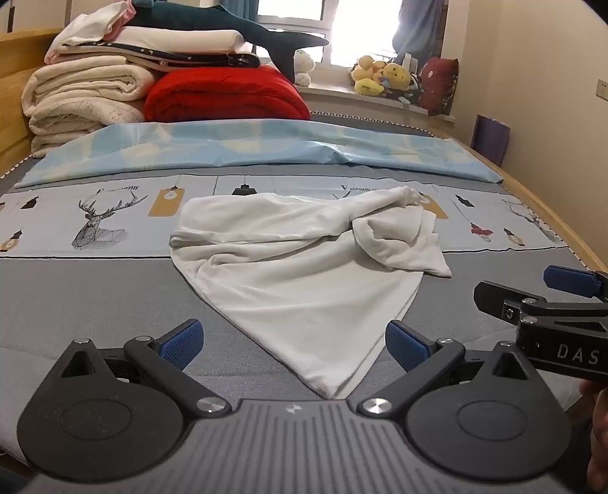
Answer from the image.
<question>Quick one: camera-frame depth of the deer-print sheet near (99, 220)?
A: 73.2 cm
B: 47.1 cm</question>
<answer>B</answer>
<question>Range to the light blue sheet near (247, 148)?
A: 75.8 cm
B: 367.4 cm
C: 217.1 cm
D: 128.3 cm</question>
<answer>A</answer>
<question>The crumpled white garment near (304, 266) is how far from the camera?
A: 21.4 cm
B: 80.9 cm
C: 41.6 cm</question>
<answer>C</answer>
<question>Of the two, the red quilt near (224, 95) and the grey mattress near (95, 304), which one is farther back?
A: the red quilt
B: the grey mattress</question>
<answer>A</answer>
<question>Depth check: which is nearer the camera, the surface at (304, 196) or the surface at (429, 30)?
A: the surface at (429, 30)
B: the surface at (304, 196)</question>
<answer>B</answer>
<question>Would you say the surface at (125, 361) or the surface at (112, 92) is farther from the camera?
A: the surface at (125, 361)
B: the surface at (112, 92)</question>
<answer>B</answer>
